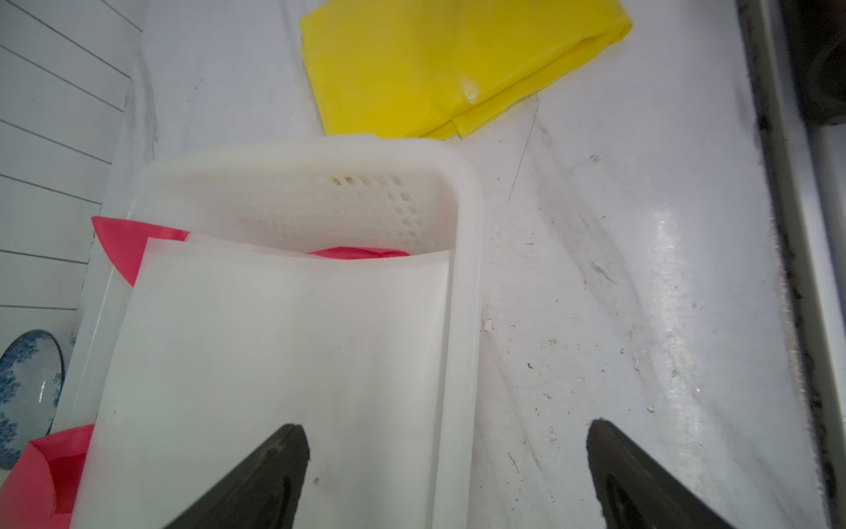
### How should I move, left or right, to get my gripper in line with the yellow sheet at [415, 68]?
left

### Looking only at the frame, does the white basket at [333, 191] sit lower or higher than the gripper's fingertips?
higher

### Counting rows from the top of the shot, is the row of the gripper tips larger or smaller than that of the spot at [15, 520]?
smaller

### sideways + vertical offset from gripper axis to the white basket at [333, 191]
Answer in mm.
59 left, 45 up

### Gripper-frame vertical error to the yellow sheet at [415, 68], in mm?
114 up

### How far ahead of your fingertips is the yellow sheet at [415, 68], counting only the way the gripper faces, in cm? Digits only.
23.8

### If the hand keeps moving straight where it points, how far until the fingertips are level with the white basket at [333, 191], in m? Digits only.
0.112

